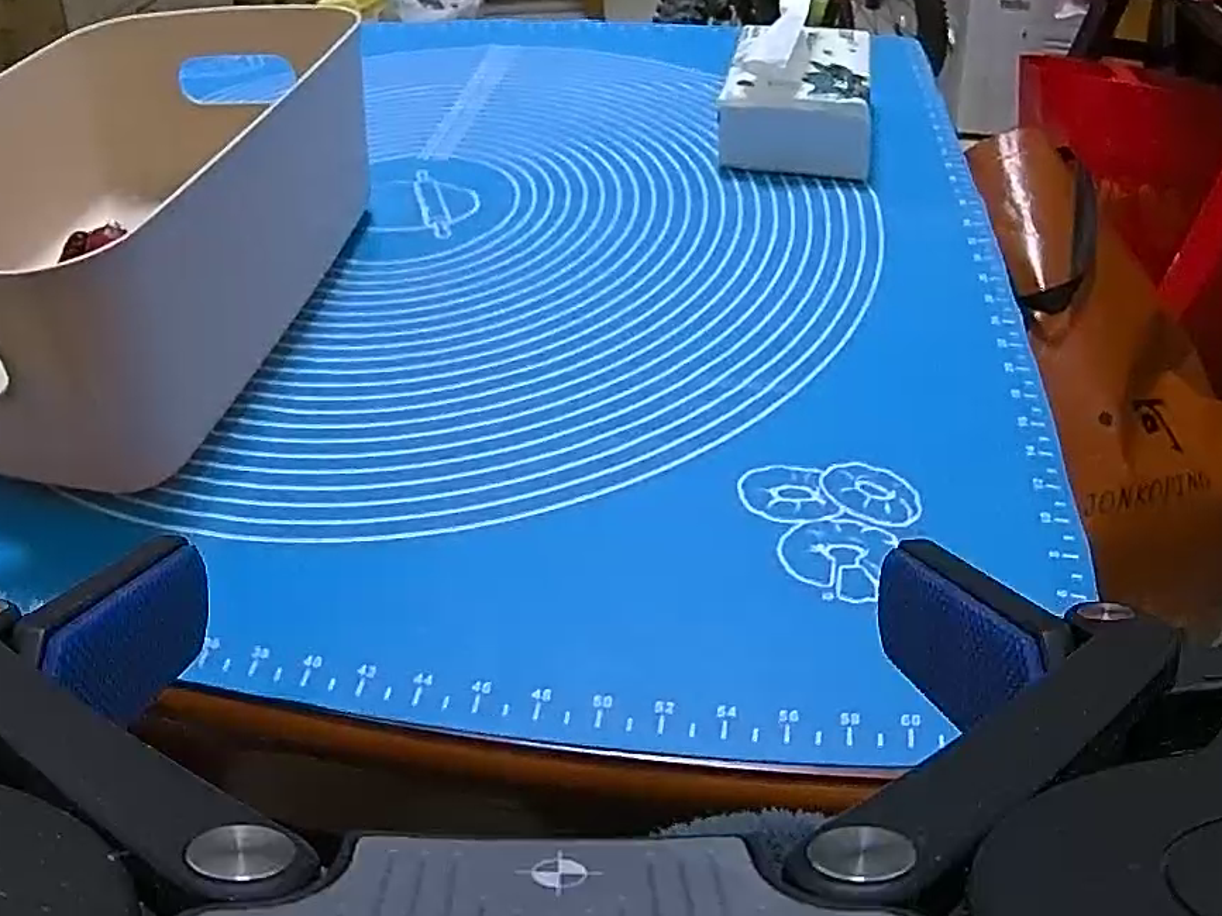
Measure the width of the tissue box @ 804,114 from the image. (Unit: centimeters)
8.9 centimeters
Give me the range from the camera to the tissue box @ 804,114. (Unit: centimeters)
60.0 centimeters
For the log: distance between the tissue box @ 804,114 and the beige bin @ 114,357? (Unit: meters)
0.408 meters
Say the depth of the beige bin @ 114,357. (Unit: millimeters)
367 millimeters
